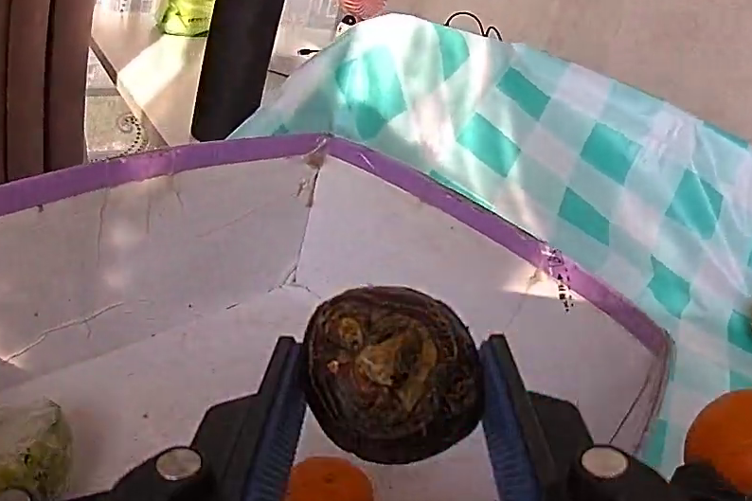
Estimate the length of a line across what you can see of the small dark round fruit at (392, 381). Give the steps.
Real size ~ 3.6 cm
Edges: (385, 287), (399, 463)
Size in the image = sqrt((399 - 385)**2 + (463 - 287)**2) = 177 px
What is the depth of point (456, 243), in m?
0.338
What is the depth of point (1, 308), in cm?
24.3
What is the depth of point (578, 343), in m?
0.295
